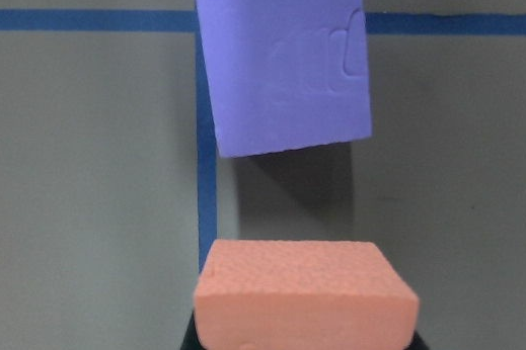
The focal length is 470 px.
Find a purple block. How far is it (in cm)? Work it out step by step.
Location: (286, 54)
Endpoints: (207, 72), (366, 51)
Size in pixels = √((366 − 207)² + (72 − 51)²) = 160 px
Real size ≈ 5.7 cm
Depth = focal length × real size ÷ size in pixels = 470 × 5.7 ÷ 160 = 16.7 cm
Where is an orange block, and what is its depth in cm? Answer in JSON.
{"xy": [306, 322], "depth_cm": 12.5}
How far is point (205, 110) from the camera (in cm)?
23.8
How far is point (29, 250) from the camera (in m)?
0.257
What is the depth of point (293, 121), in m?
0.173
